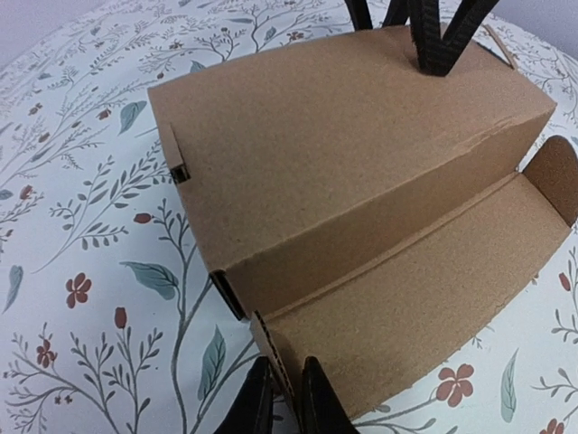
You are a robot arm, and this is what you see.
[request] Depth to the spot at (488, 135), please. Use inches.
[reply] Roughly 3.8 in.
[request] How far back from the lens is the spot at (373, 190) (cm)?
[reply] Depth: 8.3 cm.
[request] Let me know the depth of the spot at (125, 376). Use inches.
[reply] The depth is 3.9 in.
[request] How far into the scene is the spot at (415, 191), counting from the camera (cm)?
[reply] Depth: 9.3 cm.
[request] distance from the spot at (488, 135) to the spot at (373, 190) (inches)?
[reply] Straight line: 2.3 in.
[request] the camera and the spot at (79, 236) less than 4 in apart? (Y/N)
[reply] N
